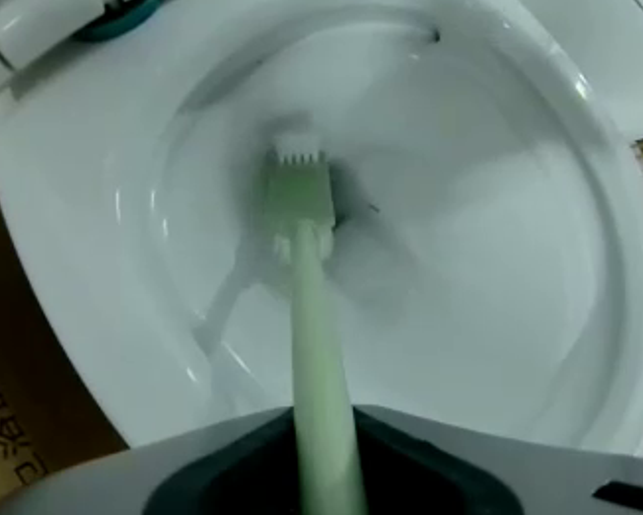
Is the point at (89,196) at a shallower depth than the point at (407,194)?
yes
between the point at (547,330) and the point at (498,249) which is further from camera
the point at (498,249)
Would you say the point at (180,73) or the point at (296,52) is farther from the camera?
the point at (296,52)
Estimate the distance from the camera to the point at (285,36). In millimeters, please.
167 millimeters
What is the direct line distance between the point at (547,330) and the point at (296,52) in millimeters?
291 millimeters
